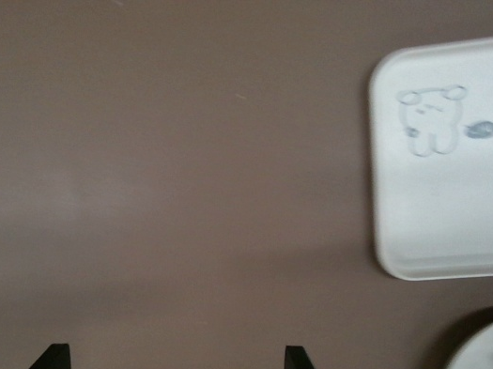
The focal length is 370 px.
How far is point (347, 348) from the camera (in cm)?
38.4
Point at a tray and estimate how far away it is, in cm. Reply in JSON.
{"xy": [434, 93], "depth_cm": 34.1}
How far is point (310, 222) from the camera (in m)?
0.37
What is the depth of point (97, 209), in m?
0.40
